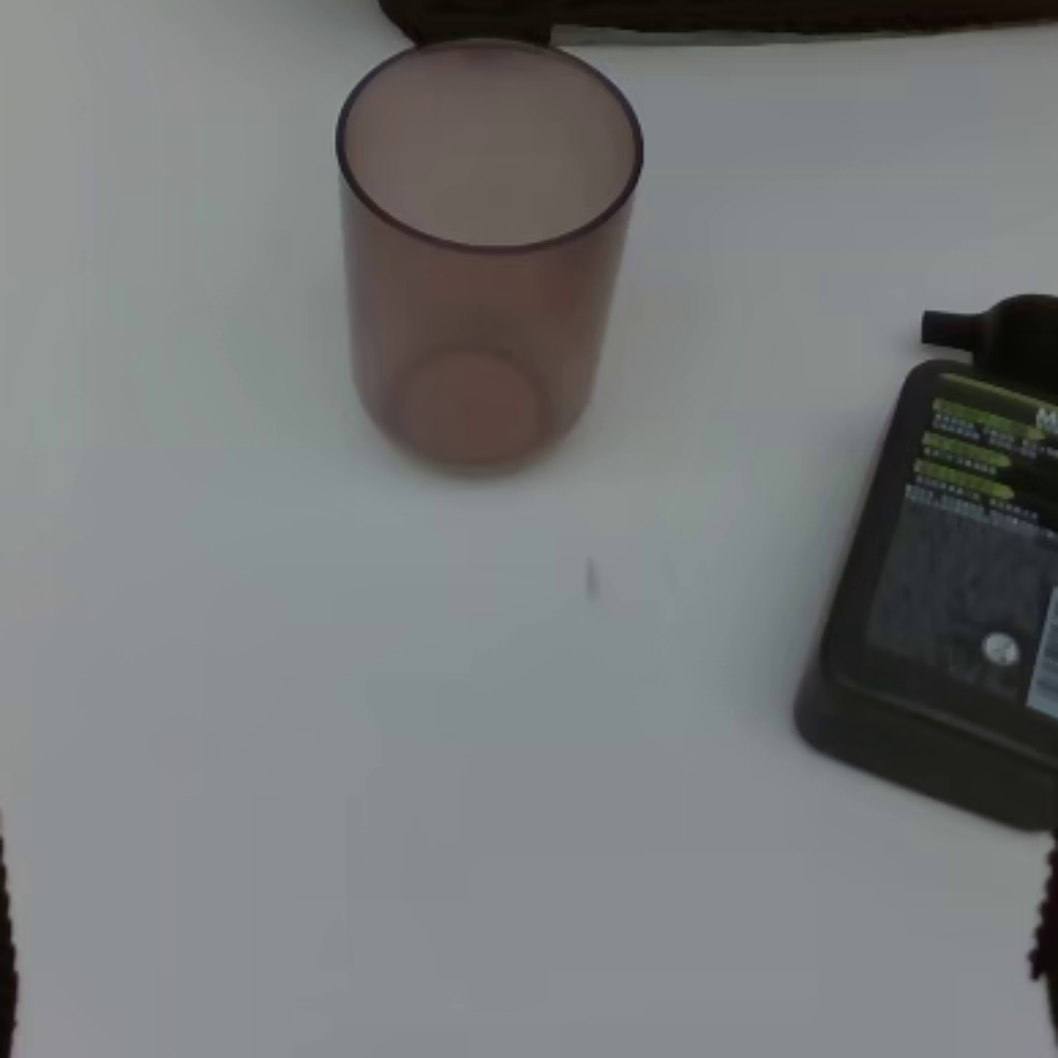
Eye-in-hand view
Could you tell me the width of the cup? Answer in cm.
About 6.3 cm.

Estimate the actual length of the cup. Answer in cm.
About 10.8 cm.

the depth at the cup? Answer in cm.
About 41.3 cm.

